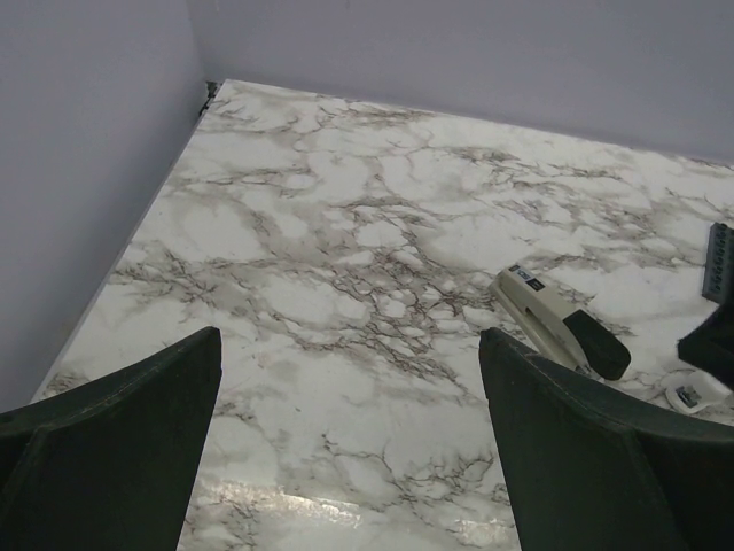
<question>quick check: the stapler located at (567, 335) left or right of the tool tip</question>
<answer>Pretty sure it's right.</answer>
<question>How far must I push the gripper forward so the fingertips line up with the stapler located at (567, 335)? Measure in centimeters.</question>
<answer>The stapler located at (567, 335) is 14.6 cm ahead.</answer>
